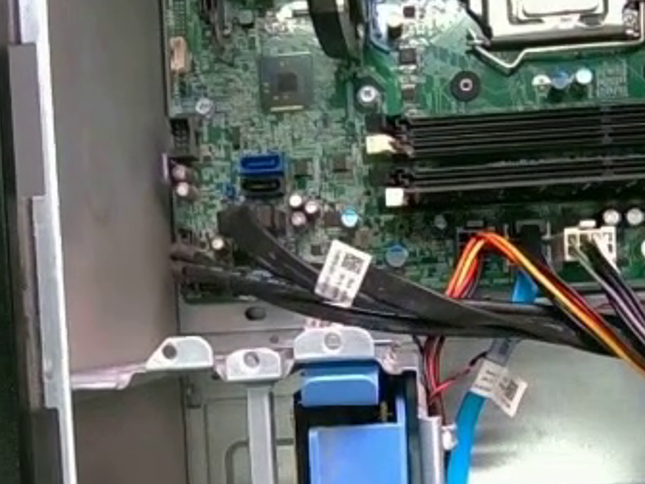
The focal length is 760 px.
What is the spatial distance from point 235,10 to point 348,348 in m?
0.198

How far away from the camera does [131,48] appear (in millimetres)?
286

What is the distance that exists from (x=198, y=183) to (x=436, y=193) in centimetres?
9.6

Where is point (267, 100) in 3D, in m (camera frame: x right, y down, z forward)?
(-0.021, -0.055, 0.313)

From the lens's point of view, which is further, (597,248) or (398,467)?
(597,248)

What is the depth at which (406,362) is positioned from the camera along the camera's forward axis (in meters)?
0.182

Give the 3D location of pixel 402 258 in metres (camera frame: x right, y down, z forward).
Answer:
(0.031, 0.007, 0.297)

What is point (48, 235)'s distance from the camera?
162 mm

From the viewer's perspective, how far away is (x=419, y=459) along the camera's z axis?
0.171 metres

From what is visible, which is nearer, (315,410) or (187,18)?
(315,410)

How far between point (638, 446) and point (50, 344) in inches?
9.59

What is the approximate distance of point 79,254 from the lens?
0.222m

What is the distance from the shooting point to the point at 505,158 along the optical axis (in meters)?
0.295

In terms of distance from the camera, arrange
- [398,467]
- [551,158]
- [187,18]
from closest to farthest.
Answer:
1. [398,467]
2. [551,158]
3. [187,18]

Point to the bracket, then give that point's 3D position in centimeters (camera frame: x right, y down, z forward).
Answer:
(359, 479), at (0.8, 5.1, 16.0)

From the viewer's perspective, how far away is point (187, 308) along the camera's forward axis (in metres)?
0.316

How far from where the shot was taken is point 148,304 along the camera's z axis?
277 millimetres

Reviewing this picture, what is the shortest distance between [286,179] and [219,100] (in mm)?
42
